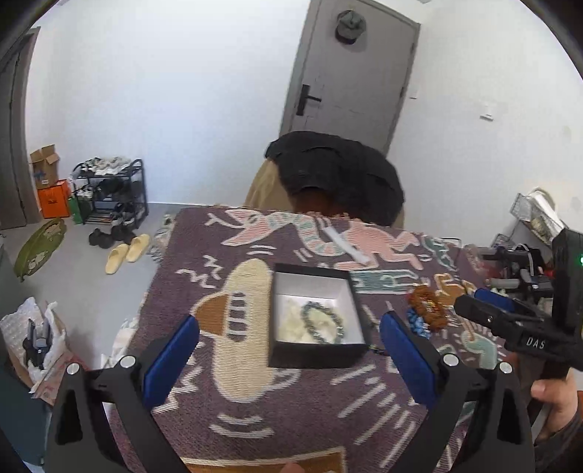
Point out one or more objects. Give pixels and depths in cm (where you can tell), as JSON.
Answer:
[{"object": "black garment", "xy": [338, 173], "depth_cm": 66.3}, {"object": "black box", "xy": [316, 350], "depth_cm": 20.4}, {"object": "grey-green bead bracelet", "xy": [322, 322]}, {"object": "shoe rack", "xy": [112, 191], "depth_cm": 130.9}, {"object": "patterned woven cloth", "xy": [308, 409], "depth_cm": 18.8}]

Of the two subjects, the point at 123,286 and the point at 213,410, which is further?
the point at 123,286

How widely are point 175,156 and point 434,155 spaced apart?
181.3cm

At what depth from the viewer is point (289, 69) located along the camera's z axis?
1.249 metres

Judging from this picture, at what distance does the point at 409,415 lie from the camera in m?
0.184

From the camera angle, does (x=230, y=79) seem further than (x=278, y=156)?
Yes

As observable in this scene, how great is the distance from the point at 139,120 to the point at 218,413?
6.018 ft

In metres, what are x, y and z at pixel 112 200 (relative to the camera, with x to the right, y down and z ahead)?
(-1.374, -0.298, 1.334)

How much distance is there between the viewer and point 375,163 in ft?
2.304

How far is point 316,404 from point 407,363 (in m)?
0.174

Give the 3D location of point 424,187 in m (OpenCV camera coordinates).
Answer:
(0.867, -0.333, 1.274)

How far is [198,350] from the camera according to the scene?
0.220 m

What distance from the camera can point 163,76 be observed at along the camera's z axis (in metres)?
1.102

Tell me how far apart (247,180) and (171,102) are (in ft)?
2.849

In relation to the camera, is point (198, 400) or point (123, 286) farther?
point (123, 286)

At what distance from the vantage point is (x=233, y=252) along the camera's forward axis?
1.238 ft

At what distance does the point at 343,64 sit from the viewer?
124.9 centimetres

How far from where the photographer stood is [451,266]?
490 millimetres
